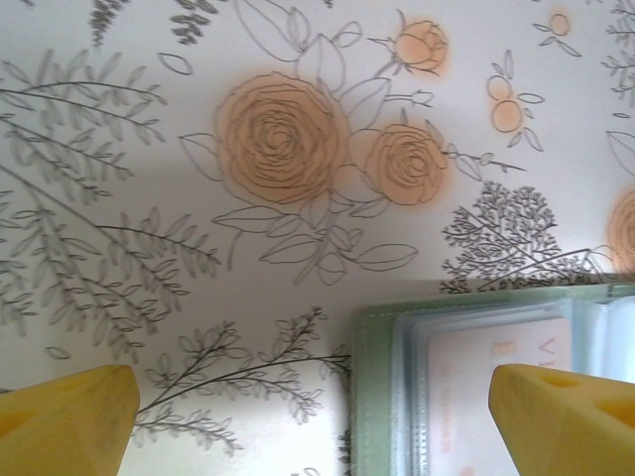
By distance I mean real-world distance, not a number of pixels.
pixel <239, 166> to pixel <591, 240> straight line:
132 millimeters
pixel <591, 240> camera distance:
145 millimeters
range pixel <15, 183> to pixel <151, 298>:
45 millimeters
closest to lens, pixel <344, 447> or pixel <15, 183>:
pixel <15, 183>
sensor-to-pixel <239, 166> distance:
112 millimeters
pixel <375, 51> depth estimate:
123 millimeters
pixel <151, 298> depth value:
106 millimeters
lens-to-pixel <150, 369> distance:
106 millimeters
